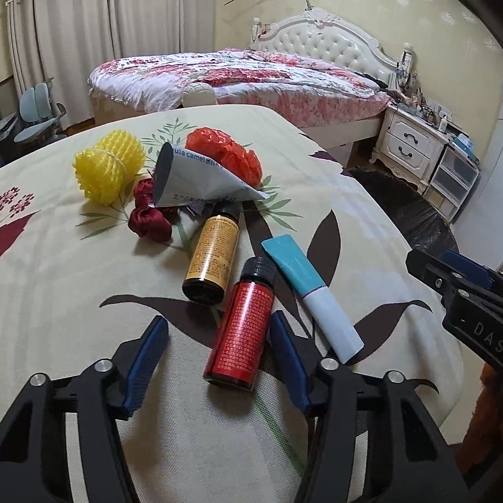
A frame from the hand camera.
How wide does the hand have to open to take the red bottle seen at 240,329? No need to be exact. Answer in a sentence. The width of the red bottle seen at 240,329 is 2 cm.
